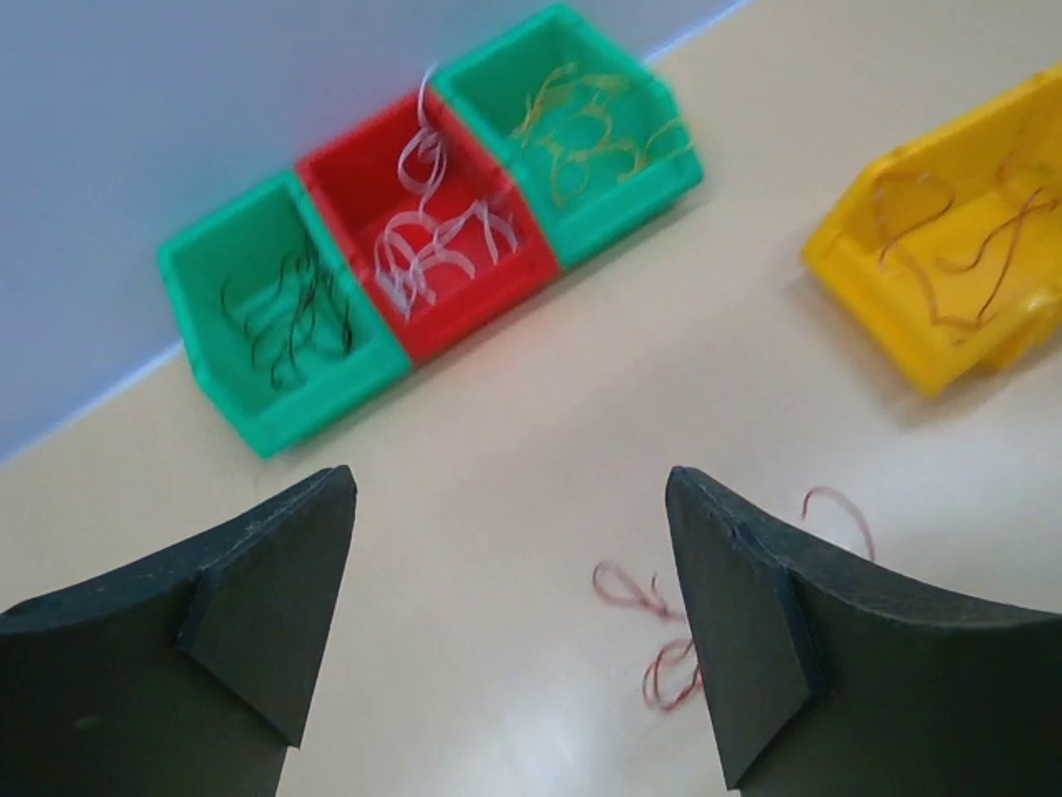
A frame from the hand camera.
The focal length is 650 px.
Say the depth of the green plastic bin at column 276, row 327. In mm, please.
510 mm
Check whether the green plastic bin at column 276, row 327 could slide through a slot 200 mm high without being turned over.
Yes
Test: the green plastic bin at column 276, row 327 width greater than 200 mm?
No
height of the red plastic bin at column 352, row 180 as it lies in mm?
80 mm
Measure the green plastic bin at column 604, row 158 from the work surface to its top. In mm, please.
79 mm
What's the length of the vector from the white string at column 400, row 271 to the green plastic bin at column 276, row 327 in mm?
110 mm
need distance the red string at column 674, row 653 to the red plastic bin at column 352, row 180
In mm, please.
406 mm
